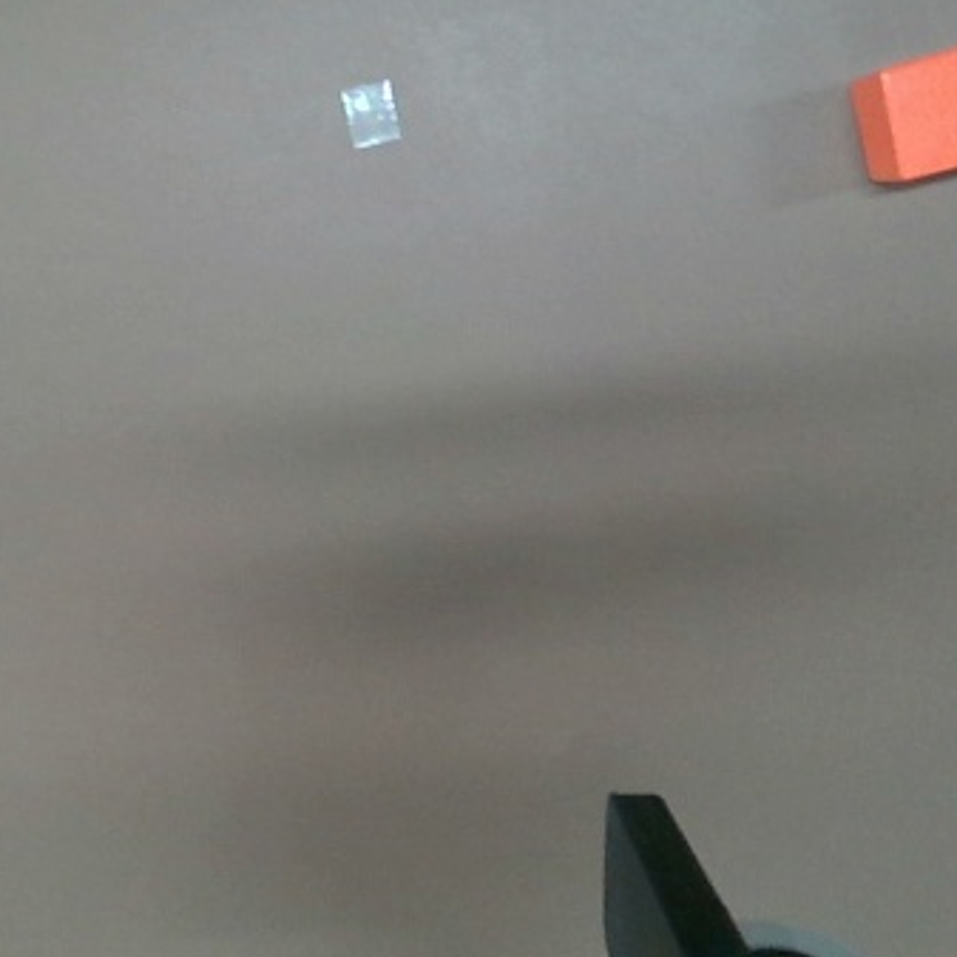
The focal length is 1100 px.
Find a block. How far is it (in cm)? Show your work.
Position in the image: (935, 115)
Endpoints: (922, 58), (950, 171)
Span in the image = √((950 - 922)² + (171 - 58)²) = 116 px
Real span ≈ 5.0 cm
Depth = focal length · real span / span in the image = 1100 · 5.0 / 116 = 47.4 cm
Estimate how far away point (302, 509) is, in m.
0.593
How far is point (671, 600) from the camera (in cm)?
57.0
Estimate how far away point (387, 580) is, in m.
0.592
